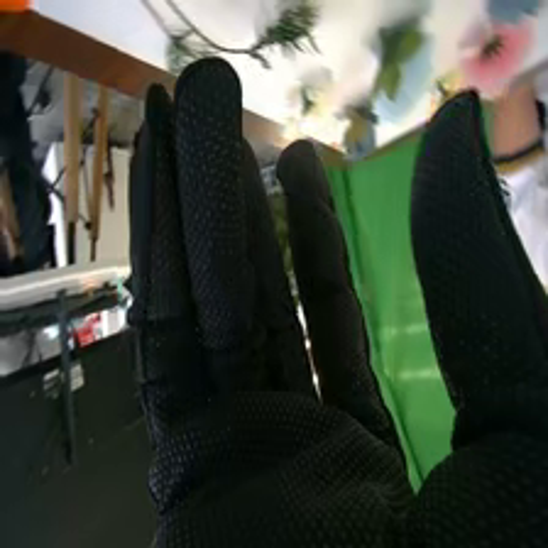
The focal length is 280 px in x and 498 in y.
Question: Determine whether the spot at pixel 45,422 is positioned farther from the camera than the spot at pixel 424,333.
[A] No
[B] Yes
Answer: [A]

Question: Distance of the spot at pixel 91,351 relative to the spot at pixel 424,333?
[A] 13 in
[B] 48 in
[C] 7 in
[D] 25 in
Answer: [B]

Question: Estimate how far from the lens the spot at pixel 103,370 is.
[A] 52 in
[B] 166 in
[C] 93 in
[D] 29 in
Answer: [D]

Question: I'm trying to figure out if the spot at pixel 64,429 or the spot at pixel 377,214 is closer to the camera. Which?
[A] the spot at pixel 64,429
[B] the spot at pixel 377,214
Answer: [A]

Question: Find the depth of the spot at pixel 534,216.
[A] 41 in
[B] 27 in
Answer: [B]

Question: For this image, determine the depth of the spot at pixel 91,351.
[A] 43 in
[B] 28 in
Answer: [B]

